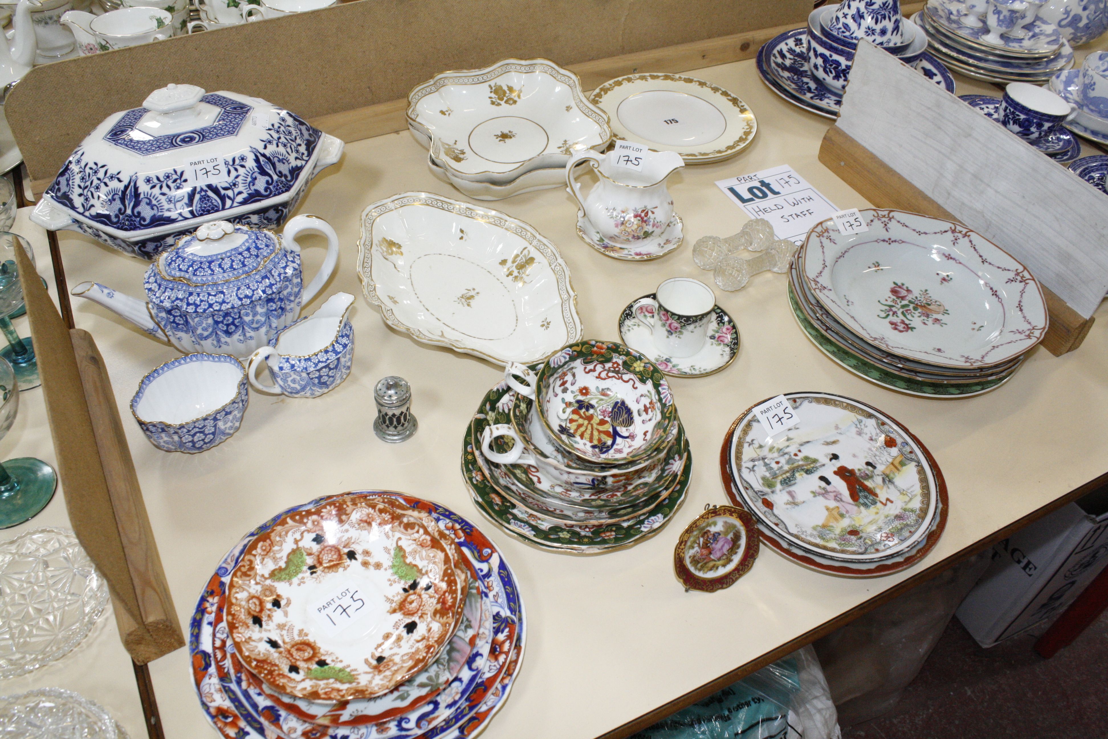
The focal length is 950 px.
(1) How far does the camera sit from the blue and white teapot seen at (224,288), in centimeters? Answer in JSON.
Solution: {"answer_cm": 81.3}
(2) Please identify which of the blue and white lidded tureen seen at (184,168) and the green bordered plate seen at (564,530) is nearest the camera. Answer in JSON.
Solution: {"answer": "green bordered plate"}
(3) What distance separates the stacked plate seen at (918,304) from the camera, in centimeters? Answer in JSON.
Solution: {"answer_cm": 97.8}
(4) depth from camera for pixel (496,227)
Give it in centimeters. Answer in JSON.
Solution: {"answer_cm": 97.8}
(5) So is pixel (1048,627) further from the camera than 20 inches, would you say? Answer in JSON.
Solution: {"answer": true}
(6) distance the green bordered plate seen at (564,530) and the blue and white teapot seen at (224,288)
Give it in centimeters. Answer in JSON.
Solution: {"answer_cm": 35.6}
